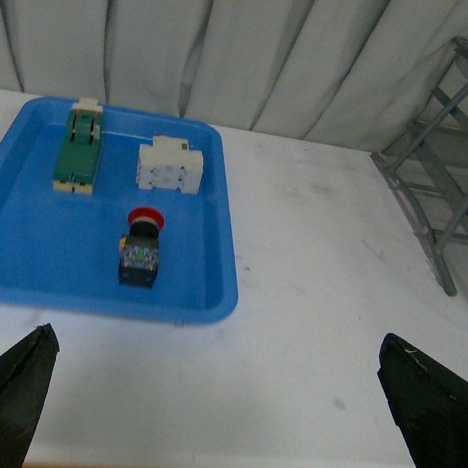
Toward which side of the frame must the green block located at (78, 150) be moved to get to the white block located at (170, 167)? Say left or right.
right
On screen, must the button move down or up to reach the green block located at (78, 150)?
up
To drag the white block located at (170, 167) across to the button, does it go up or down in the image?
down
Is the width of the green block located at (78, 150) over 8 centimeters?
no
Based on the image, is the white block located at (170, 167) less than 5 centimeters across?
no
State which way the button must move sideways for it to be horizontally centred in the photo.
right
